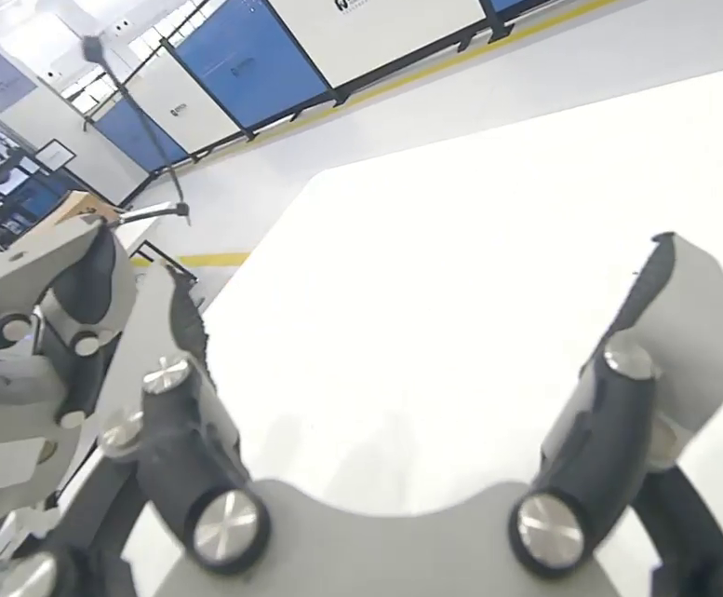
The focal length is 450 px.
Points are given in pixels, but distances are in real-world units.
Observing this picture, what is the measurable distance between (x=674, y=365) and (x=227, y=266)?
251.0 centimetres

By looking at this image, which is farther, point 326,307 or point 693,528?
point 326,307

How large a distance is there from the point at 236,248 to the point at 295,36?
1.513 meters

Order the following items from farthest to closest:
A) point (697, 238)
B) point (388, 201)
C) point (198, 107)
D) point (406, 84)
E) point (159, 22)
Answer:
point (159, 22) → point (198, 107) → point (406, 84) → point (388, 201) → point (697, 238)

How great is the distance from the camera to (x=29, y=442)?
19.0 centimetres

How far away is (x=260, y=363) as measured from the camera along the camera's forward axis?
1.587 ft

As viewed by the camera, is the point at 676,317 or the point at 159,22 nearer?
the point at 676,317

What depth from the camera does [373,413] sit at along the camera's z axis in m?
0.345

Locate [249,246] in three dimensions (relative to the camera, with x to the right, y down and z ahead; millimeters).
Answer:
(-594, -321, 2444)

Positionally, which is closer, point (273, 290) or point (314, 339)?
point (314, 339)

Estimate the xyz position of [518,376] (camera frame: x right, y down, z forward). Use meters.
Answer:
(0.111, 0.050, 0.284)

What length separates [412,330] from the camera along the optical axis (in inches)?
14.64

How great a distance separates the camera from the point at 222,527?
6.4 centimetres

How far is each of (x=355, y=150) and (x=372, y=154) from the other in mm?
204

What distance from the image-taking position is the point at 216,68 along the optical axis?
3296 mm

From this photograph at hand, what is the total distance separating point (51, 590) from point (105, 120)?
5.721m

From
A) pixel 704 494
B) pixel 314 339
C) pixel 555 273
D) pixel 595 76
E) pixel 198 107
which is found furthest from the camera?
pixel 198 107

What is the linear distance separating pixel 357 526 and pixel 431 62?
282.5 centimetres

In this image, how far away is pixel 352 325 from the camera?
1.400 feet

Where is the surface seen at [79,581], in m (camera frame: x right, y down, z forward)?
(-0.043, 0.043, 0.077)

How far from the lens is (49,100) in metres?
4.649

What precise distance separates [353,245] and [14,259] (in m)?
0.373

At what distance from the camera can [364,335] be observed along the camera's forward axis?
40.6cm
